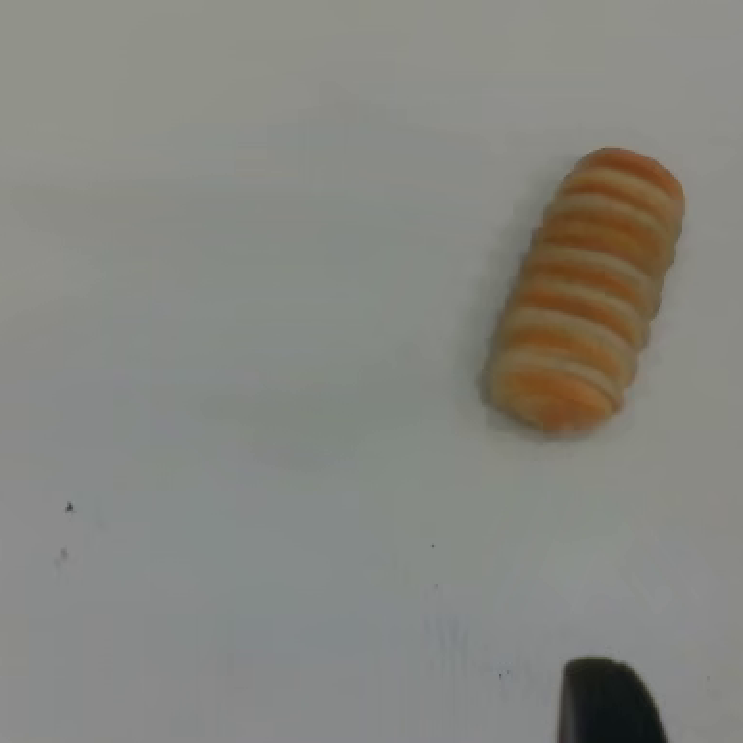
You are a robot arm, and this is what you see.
<question>The bread width?
(A) 10.4 cm
(B) 6.3 cm</question>
<answer>B</answer>
<question>From the camera, how far is the bread?
(A) 148.4 cm
(B) 87.2 cm
(C) 51.3 cm</question>
<answer>C</answer>
